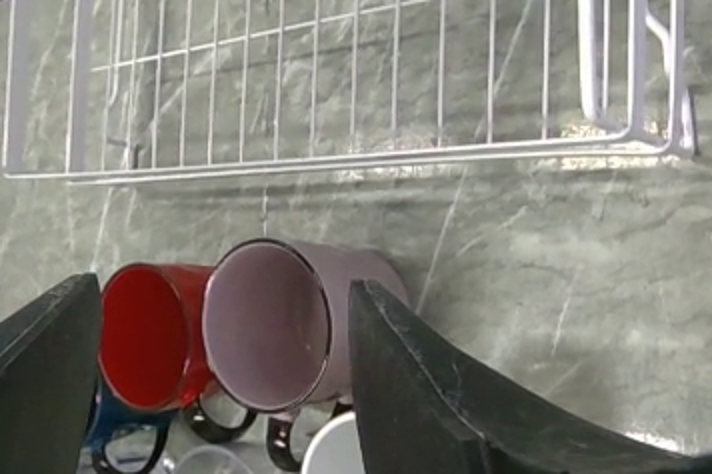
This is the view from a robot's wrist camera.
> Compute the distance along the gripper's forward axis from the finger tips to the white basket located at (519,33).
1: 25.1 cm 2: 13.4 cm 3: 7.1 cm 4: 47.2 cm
1
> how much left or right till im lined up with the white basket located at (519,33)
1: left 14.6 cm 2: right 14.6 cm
2
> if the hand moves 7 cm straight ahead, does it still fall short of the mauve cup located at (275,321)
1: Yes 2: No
1
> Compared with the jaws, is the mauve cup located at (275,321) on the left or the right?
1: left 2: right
2
